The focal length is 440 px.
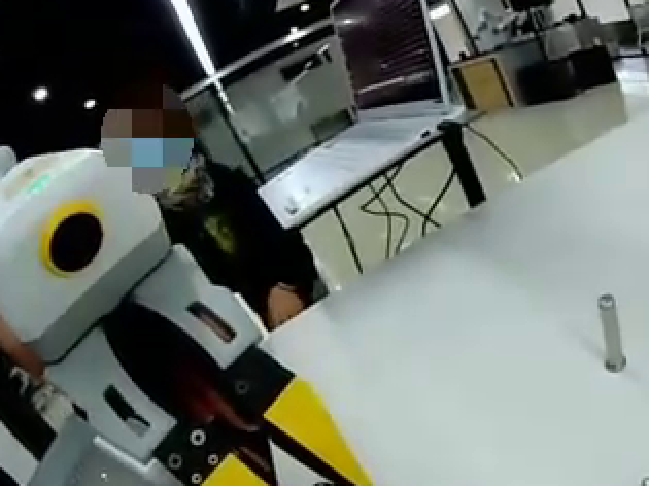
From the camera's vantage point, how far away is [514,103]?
175.60 inches

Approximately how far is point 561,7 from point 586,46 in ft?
2.75

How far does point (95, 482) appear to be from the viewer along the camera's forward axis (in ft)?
0.74

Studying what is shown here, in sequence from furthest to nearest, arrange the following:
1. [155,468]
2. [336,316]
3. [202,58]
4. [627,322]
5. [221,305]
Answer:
1. [202,58]
2. [336,316]
3. [627,322]
4. [221,305]
5. [155,468]

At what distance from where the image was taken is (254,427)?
0.473 ft

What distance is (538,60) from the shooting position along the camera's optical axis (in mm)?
4262

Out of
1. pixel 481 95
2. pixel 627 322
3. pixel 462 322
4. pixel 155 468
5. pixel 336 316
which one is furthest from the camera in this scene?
pixel 481 95

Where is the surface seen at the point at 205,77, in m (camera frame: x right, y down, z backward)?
(-1.686, -2.349, -5.645)

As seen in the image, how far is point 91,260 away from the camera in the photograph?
145 mm

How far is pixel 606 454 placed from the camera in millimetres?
193

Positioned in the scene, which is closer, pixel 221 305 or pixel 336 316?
pixel 221 305

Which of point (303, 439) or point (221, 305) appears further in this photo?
point (221, 305)

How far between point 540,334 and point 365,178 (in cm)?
26.9

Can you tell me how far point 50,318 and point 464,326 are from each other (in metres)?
0.34

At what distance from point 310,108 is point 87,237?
6.01m

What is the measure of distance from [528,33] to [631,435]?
5383 millimetres

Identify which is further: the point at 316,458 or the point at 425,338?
the point at 425,338

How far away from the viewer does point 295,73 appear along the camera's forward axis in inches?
227.14

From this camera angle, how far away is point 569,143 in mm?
2834

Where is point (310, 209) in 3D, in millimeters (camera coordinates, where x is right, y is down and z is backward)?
(-17, -39, -496)

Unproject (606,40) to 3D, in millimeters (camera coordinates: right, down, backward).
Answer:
(3177, -2626, -4018)

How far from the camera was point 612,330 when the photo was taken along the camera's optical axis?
0.758 ft

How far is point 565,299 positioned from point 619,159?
1.133ft
